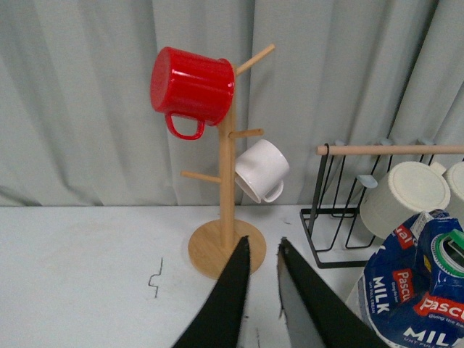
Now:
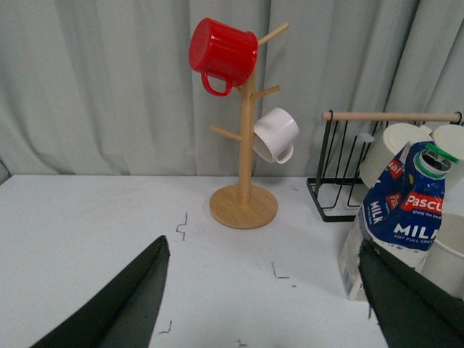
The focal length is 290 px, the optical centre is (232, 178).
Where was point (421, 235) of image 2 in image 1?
[439, 342]
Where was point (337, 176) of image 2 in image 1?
[335, 205]
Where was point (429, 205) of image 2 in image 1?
[452, 311]
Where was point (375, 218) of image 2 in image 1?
[379, 304]
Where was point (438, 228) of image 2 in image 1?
[461, 337]
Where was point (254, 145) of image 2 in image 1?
[238, 182]
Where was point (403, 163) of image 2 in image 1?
[415, 237]
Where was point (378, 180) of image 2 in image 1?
[383, 245]
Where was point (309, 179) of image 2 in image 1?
[303, 210]
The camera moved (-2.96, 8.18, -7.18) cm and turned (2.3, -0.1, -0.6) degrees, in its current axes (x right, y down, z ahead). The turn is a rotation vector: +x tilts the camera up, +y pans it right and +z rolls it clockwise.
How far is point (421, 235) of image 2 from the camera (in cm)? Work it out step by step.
Same point in image 1: (439, 342)
Lens distortion: small
With the camera's turn undone = (439, 342) rotated by (-2.3, 0.1, 0.6) degrees = (443, 360)
Parallax in y = 360 - 235 = 125 px
Pixels from centre = 360 - 178 = 182 px
Depth = (focal length × move down - pixels from centre × move ahead) / parallax = (290 × 8.18 - 182 × (-7.18)) / 125 = (2372.2 - (-1306.76)) / 125 = 3678.96 / 125 = 29.4 cm
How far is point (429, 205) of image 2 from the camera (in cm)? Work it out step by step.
Same point in image 1: (452, 311)
Lens distortion: small
With the camera's turn undone = (452, 311) rotated by (-2.3, 0.1, 0.6) degrees = (456, 328)
Parallax in y = 328 - 205 = 123 px
Pixels from centre = 328 - 178 = 150 px
Depth = (focal length × move down - pixels from centre × move ahead) / parallax = (290 × 8.18 - 150 × (-7.18)) / 123 = (2372.2 - (-1077)) / 123 = 3449.2 / 123 = 28.0 cm
